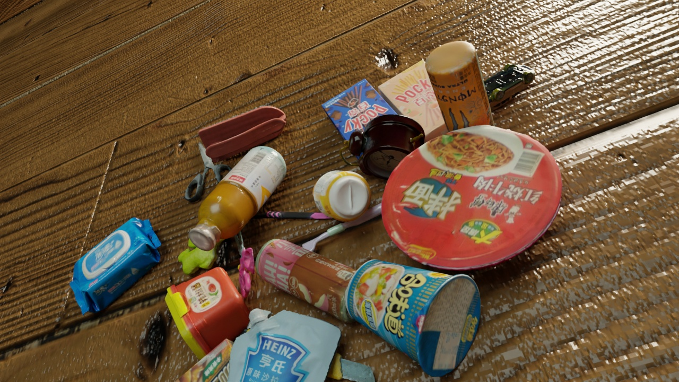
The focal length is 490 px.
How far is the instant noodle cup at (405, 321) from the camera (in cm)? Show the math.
Opposite edges: (360, 266), (470, 347)
Real size ≈ 13.7 cm
Apparent size = √((470 − 360)² + (347 − 266)²) = 137 px
Distance = focal length × real size / apparent size = 490 × 13.7 / 137 = 49.0 cm
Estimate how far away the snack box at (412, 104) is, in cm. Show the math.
Opposite edges: (400, 72), (437, 136)
Real size ≈ 10.9 cm
Apparent size = √((437 − 400)² + (136 − 72)²) = 74 px
Distance = focal length × real size / apparent size = 490 × 10.9 / 74 = 72.2 cm
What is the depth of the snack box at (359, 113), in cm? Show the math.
Opposite edges: (333, 124), (381, 95)
Real size ≈ 8.6 cm
Apparent size = √((381 − 333)² + (124 − 95)²) = 56 px
Distance = focal length × real size / apparent size = 490 × 8.6 / 56 = 75.2 cm
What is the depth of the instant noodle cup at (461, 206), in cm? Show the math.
Opposite edges: (381, 198), (561, 197)
Real size ≈ 20.1 cm
Apparent size = √((561 − 381)² + (198 − 197)²) = 180 px
Distance = focal length × real size / apparent size = 490 × 20.1 / 180 = 54.7 cm
